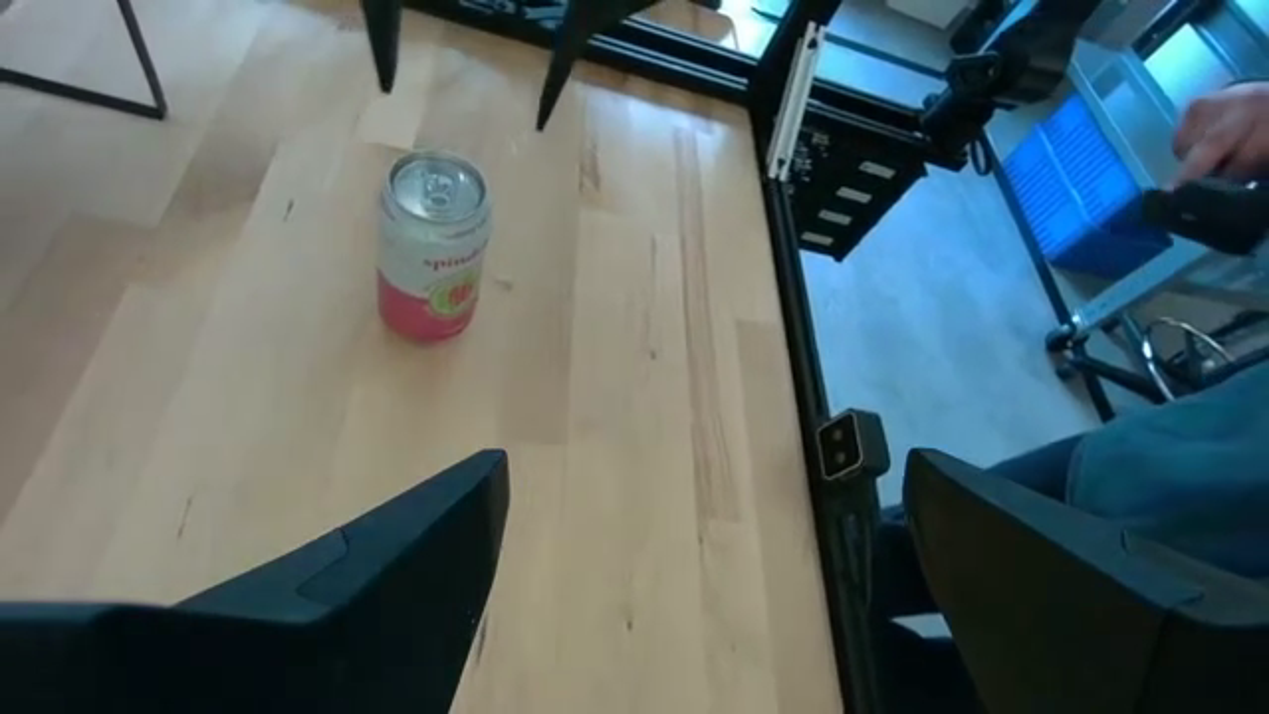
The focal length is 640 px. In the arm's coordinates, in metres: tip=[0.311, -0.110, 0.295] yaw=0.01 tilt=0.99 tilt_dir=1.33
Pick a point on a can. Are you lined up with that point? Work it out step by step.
Can: pixel (433, 217)
Where the gripper would land if it went straight down: (466, 694)
Offset right in the picture ≈ -0.066 m
Offset up in the picture ≈ 0.216 m
Picture right, in the arm's axes = (cos(yaw), sin(yaw)) = (cos(0.01), sin(0.01)) = (1.000, 0.010)
Picture up, in the arm's axes = (-sin(yaw), cos(yaw)) = (-0.010, 1.000)
Move = offset right · picture right + offset up · picture up = -0.066 · (1.000, 0.010) + 0.216 · (-0.010, 1.000) = (-0.068, 0.215) m
Goal = tip + move = (0.311, -0.110) + (-0.068, 0.215) = (0.243, 0.105) m
Length of the move = √((-0.068)² + 0.215²) = 0.225 m
Lined up (within 0.02 m)? 0.225 ≥ 0.02, so no
